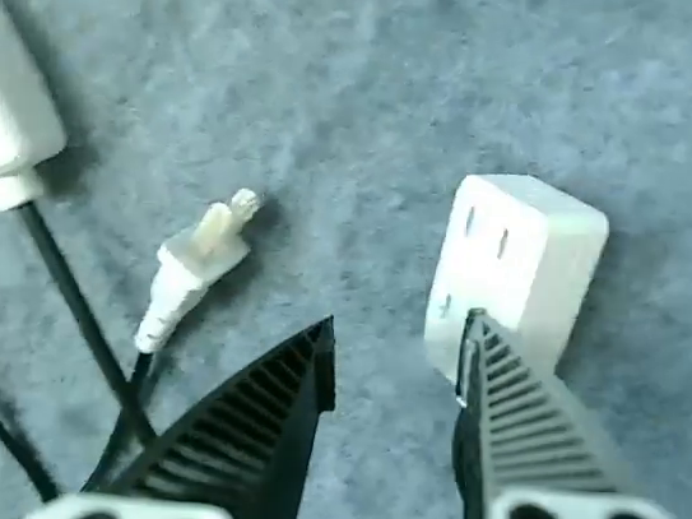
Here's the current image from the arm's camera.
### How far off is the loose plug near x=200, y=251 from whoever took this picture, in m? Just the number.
0.140

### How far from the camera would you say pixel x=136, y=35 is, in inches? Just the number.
5.6

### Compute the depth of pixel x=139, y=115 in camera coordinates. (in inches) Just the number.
5.8

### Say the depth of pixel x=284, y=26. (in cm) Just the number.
13.5

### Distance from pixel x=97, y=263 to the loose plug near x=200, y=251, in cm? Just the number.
4.3

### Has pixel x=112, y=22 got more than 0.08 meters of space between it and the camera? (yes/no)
yes

